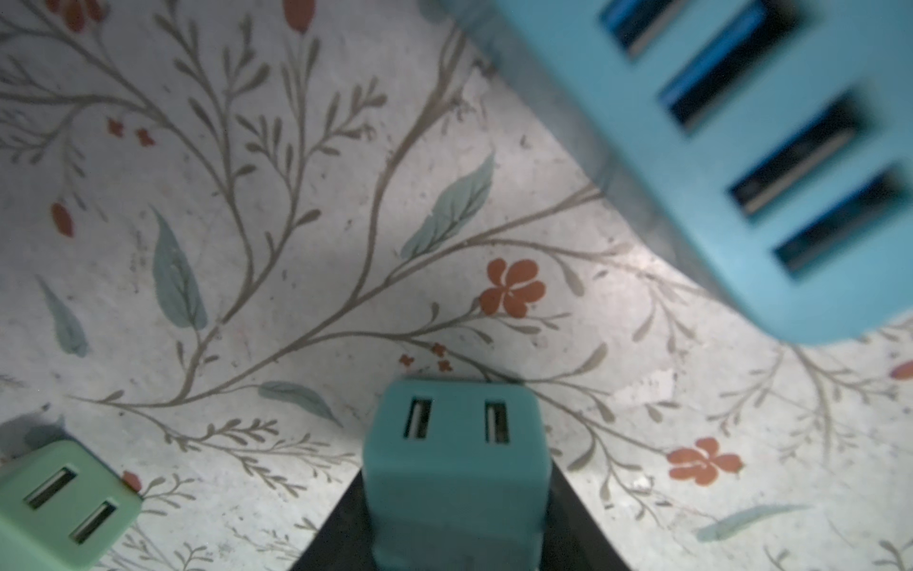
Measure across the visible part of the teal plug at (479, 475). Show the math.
Actual size ≈ 3.9 cm
Edges: (363, 475), (550, 475)
Apparent size = 550 - 363 = 187 px
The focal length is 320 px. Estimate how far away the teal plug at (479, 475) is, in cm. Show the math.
Distance = focal length * actual size / apparent size = 320 * 3.9 / 187 = 6.7 cm
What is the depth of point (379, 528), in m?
0.07
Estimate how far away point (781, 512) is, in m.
0.09
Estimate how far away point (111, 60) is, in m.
0.07
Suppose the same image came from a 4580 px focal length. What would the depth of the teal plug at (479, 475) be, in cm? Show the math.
Distance = focal length * actual size / apparent size = 4580 * 3.9 / 187 = 95.5 cm
